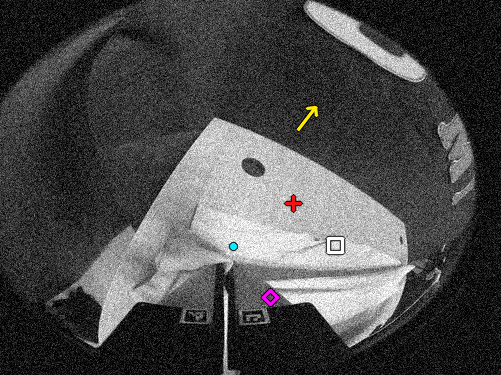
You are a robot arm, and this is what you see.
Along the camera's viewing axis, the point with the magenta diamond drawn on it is 8.0 centimetres out.
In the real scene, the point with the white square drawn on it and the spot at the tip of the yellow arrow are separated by 35.6 centimetres, point to point.
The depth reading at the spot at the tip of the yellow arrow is 33.1 centimetres.
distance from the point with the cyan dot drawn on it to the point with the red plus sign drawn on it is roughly 17.9 centimetres
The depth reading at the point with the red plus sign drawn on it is 35.7 centimetres.
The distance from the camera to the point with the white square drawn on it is 32.0 centimetres.
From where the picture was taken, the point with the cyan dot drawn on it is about 23.8 centimetres away.
